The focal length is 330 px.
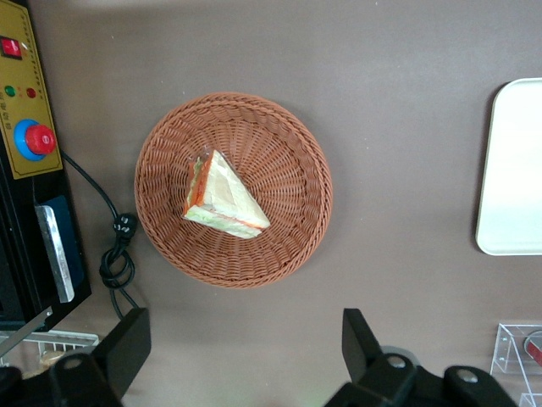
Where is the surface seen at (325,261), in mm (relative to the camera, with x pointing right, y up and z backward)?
(88, -91, -557)

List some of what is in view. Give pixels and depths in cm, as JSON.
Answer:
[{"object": "basket", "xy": [288, 143], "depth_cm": 49.0}, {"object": "sandwich", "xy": [223, 199], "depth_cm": 43.2}]

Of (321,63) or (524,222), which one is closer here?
(321,63)

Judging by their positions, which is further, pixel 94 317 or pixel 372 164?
pixel 94 317

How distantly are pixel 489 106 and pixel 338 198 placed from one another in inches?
9.99

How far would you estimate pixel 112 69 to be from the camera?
19.52 inches

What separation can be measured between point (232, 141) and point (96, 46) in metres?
0.247

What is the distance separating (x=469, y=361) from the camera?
591 mm

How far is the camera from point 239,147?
49.7 centimetres

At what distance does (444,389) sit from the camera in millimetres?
97

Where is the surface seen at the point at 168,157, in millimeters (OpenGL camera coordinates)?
(-161, 78, -506)

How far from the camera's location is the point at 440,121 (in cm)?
48.3

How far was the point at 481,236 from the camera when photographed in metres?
0.522

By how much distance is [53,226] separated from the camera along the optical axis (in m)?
0.469

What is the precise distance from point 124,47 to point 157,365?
1.878ft

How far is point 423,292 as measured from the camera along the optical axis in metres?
0.560

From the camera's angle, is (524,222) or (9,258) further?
(524,222)

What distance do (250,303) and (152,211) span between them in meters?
0.235
